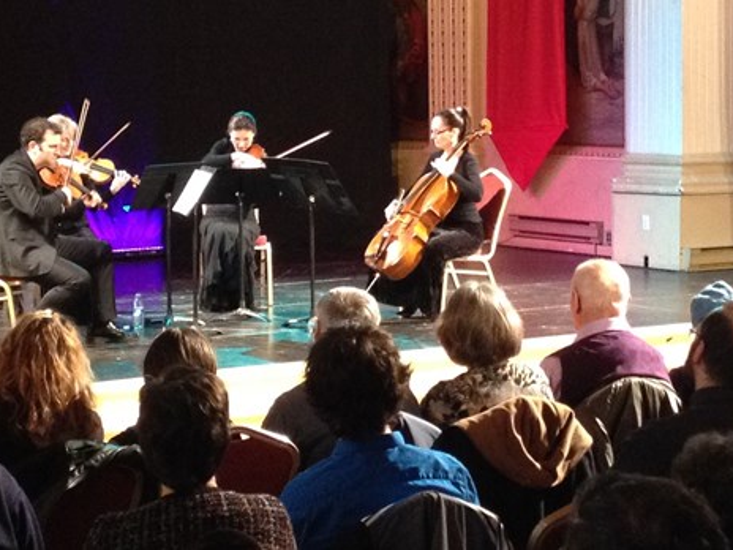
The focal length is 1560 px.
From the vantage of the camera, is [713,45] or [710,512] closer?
[710,512]

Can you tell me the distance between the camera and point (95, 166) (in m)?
8.00

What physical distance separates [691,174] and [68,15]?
4.80 meters

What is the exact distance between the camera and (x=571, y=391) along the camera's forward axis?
13.6ft

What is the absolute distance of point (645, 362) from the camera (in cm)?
413

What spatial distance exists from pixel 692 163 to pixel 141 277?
391cm

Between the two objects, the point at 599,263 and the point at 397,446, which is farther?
the point at 599,263

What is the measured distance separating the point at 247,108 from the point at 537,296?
4468 mm

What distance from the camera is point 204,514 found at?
2.63 metres

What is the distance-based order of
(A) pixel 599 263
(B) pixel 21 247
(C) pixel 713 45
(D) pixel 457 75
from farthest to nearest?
(D) pixel 457 75
(C) pixel 713 45
(B) pixel 21 247
(A) pixel 599 263

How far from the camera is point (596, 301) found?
14.0ft

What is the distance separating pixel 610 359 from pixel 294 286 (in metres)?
6.00

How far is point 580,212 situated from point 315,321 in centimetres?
803

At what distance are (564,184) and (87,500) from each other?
30.4ft

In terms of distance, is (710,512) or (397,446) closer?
(710,512)

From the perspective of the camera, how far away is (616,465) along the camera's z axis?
10.4 ft

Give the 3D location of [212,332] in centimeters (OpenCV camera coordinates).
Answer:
(-79, 30, 805)

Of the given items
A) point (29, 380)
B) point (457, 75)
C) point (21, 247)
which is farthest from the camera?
point (457, 75)

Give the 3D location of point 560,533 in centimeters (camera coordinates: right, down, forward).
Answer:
(36, 47, 286)

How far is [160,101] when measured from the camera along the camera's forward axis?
41.0 ft

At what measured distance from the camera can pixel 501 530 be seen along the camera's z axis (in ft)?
9.63

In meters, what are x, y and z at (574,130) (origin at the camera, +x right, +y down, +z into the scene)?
(1.63, -1.14, 12.26)

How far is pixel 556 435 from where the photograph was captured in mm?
3376
